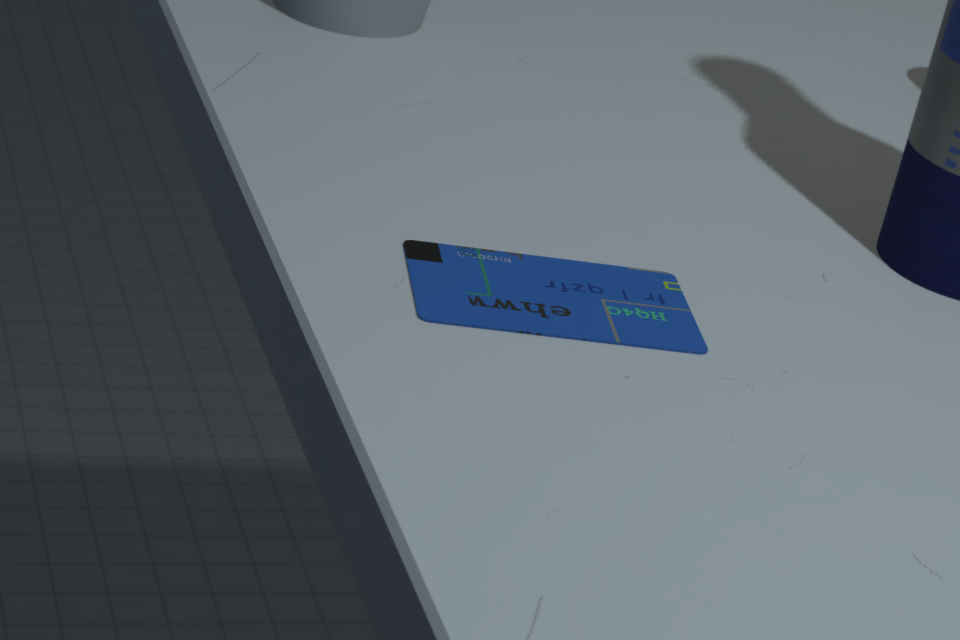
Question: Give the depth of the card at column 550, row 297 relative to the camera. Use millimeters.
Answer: About 643 mm from the camera.

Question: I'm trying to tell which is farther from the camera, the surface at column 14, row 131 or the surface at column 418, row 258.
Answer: The surface at column 14, row 131, it's more distant.

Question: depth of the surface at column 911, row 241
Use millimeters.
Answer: The surface at column 911, row 241 sits about 707 mm away.

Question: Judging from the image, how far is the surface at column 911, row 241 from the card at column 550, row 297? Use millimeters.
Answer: roughly 137 mm

